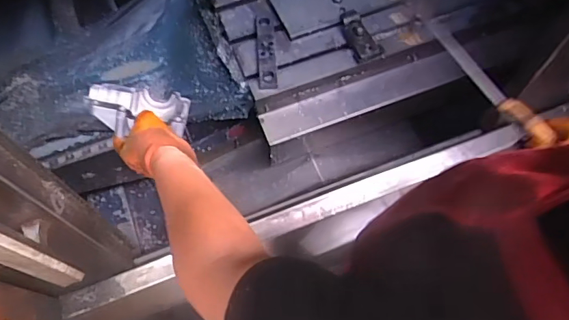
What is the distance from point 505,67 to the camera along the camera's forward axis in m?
1.154

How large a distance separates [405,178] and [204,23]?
2.128ft

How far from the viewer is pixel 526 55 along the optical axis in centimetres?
113.4

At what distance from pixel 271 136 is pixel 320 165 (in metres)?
0.209

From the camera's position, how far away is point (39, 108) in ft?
3.869

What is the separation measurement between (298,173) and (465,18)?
56.8 cm

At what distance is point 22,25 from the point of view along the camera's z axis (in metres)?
1.957

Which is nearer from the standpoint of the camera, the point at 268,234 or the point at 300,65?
the point at 268,234

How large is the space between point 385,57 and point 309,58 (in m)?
0.175

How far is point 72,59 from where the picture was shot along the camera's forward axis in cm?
125.0

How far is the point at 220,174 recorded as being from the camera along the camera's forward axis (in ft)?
4.406

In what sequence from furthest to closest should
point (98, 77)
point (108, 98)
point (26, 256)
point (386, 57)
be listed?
point (98, 77), point (386, 57), point (108, 98), point (26, 256)

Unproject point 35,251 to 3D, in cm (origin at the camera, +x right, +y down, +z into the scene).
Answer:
(-29.8, 10.9, 56.1)

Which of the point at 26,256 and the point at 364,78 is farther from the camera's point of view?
the point at 364,78

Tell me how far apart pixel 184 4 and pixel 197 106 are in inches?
13.39

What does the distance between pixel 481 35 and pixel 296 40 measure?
46.2 centimetres

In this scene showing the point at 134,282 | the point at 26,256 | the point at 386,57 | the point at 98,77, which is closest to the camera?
the point at 26,256

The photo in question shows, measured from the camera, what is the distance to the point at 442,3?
115.9 cm

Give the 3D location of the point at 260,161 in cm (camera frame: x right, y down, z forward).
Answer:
(-7.0, 0.5, 134.7)

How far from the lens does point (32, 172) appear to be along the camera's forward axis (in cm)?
60.2

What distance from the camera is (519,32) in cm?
112.7

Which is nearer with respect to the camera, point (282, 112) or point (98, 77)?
point (282, 112)

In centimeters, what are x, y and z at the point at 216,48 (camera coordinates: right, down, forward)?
(-17.0, -27.9, 117.2)
